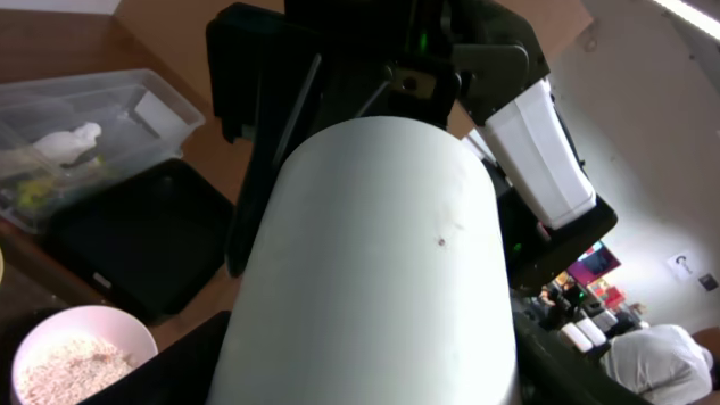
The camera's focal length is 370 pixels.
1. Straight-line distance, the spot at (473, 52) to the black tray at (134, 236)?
Approximately 52.0 centimetres.
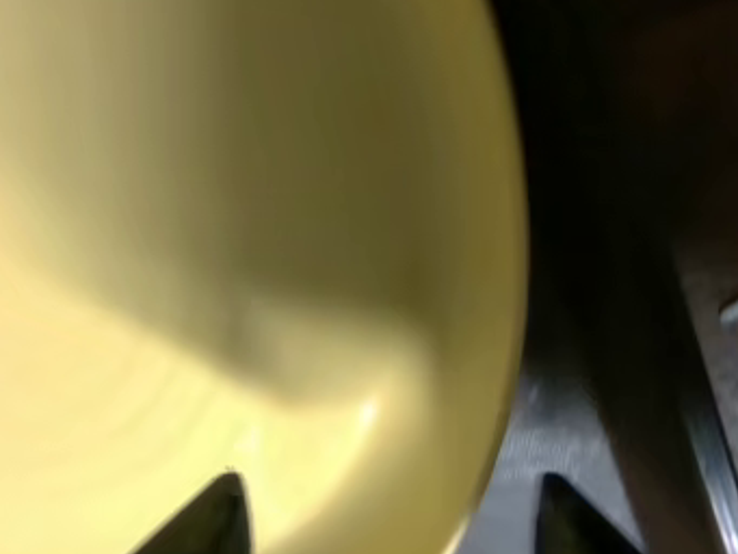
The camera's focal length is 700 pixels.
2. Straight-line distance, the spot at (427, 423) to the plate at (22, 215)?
Approximately 6.8 centimetres.
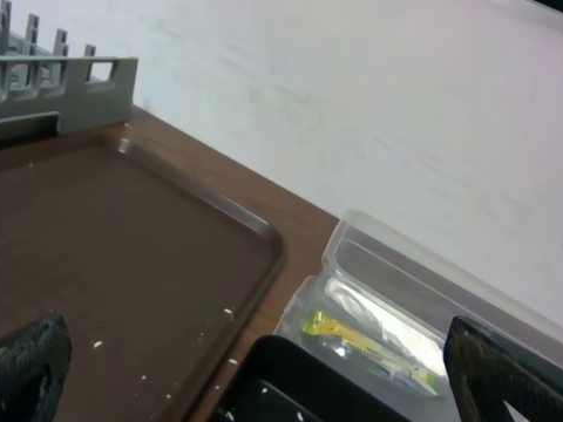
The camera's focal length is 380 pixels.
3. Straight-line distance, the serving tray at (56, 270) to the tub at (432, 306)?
Approximately 35.0 centimetres.
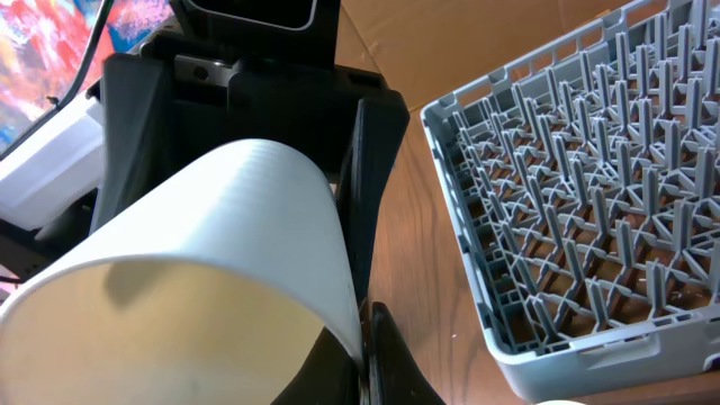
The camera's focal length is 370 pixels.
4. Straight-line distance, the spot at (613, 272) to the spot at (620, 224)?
Approximately 5.7 centimetres.
